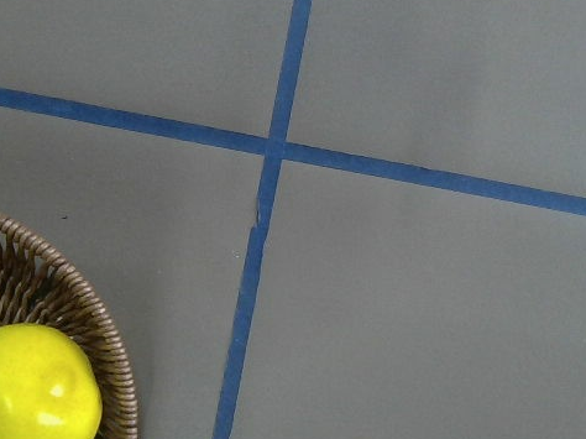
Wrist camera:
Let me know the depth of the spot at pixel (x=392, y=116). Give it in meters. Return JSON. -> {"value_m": 0.328}
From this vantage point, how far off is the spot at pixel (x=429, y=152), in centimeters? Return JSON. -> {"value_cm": 33.0}
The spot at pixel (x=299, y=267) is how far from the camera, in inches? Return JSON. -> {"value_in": 12.9}
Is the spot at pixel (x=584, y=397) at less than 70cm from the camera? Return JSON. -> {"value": true}
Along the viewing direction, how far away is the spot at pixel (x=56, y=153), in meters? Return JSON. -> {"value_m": 0.315}
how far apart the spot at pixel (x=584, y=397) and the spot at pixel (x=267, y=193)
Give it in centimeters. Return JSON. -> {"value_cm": 22.4}
